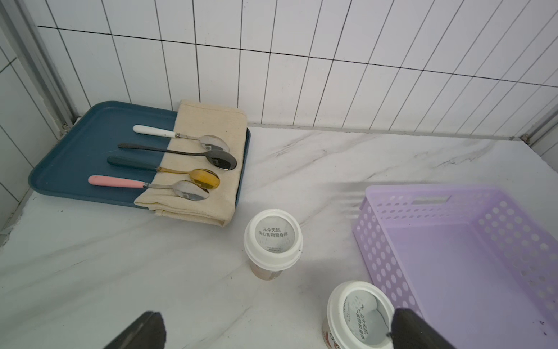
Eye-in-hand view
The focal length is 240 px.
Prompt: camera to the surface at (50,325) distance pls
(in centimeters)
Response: 24.7 centimeters.

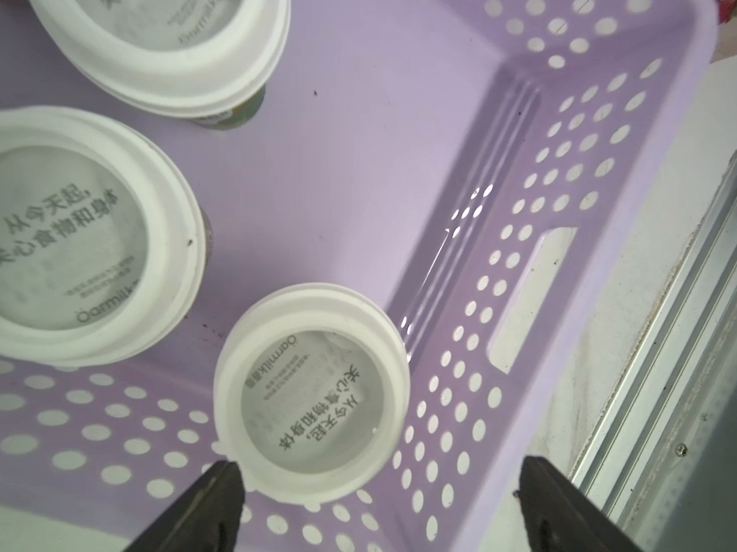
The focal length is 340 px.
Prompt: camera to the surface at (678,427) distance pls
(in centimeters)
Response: 27.2 centimeters.

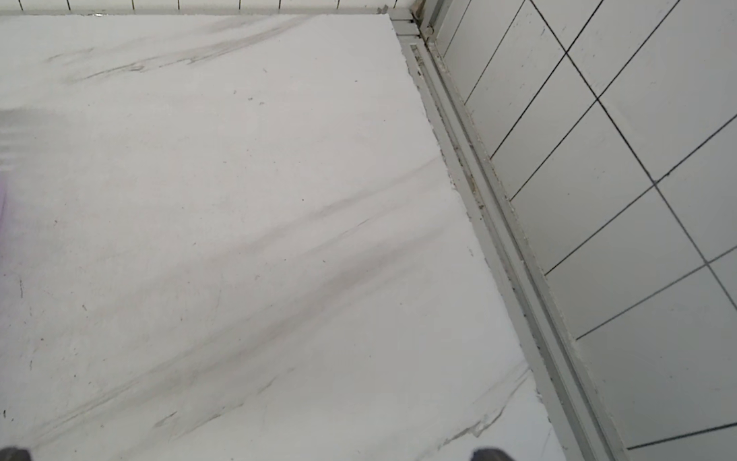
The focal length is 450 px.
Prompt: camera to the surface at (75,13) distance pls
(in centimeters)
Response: 48.0 centimeters.

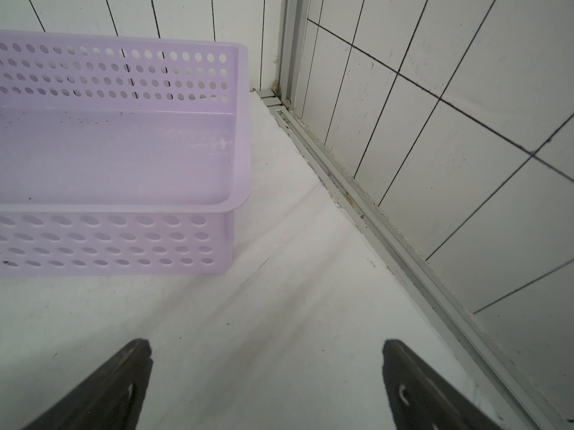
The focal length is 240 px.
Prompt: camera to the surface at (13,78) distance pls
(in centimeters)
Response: 27.1 centimeters.

